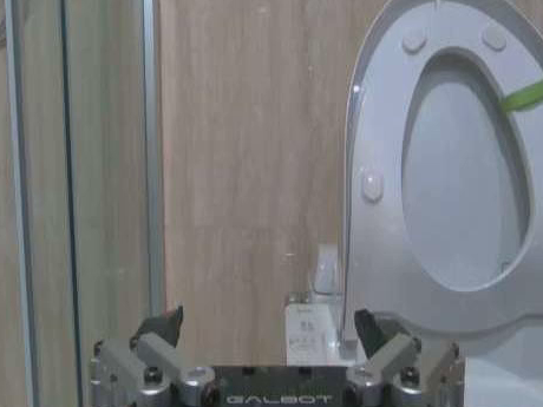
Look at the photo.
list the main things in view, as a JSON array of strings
["toilet", "raised toilet seat", "green strip", "glass panels", "beige wall", "white object with printing", "robot gripper"]
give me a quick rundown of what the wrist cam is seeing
It's a bathroom with a toilet on the right, its seat raised, and a green strip on the seat's right edge. The wall behind is beige with a wood or stone-like grain, and there are glass panels with metal frames on the left. The gripper is at the bottom, with a white object with printing on it just behind, next to the toilet.
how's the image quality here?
Soft, low-res and a bit washed out
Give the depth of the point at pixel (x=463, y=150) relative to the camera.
approximately 67.4 centimetres
